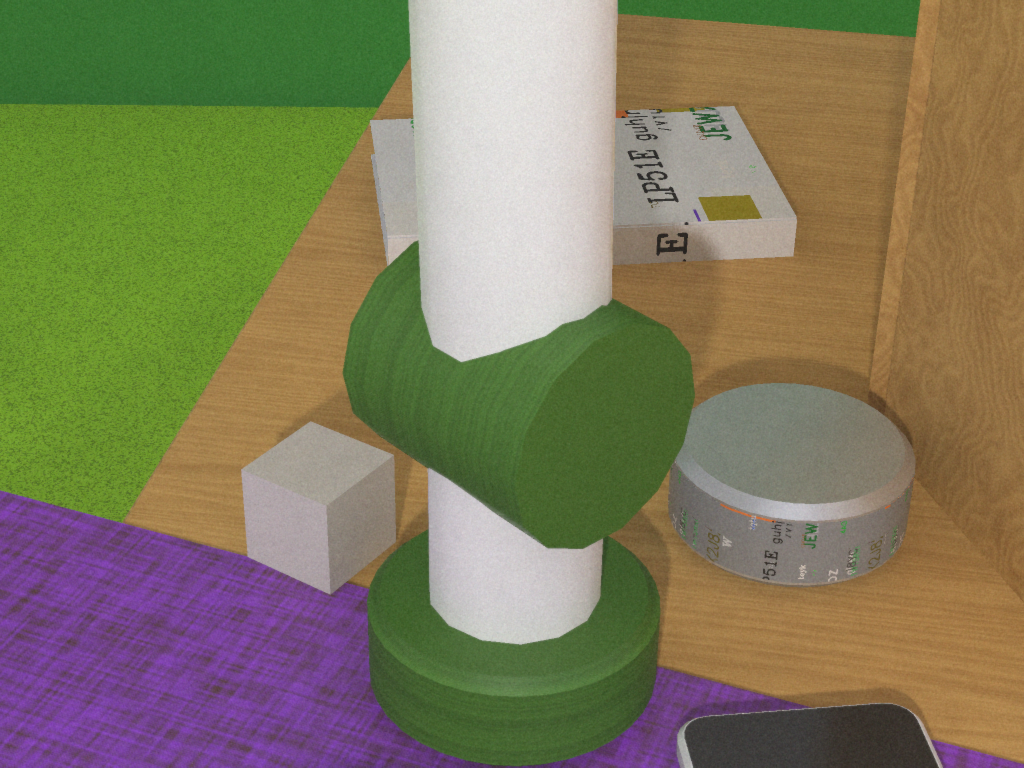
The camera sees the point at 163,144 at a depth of 287.3 cm.
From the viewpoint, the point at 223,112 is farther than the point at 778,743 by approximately 241.0 cm.
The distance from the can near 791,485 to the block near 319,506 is 15.9 cm.
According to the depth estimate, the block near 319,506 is 62.2 cm from the camera.
